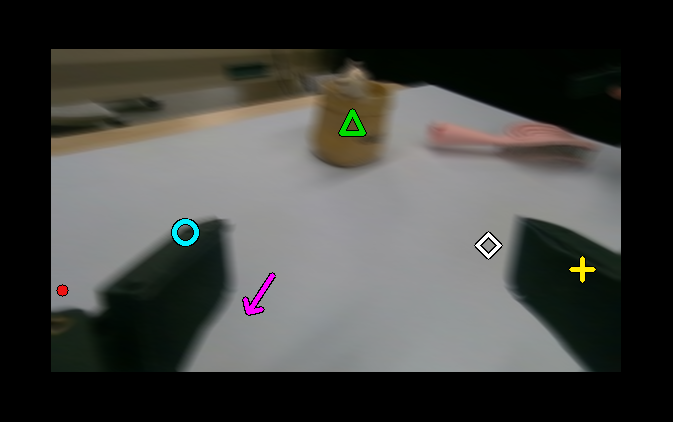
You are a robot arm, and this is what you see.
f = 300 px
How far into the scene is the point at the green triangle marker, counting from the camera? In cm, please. 30.9 cm
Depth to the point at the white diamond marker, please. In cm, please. 26.2 cm
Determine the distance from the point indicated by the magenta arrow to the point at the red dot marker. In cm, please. 11.4 cm
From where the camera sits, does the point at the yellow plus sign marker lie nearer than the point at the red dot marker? Yes
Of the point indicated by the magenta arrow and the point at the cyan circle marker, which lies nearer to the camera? The point at the cyan circle marker
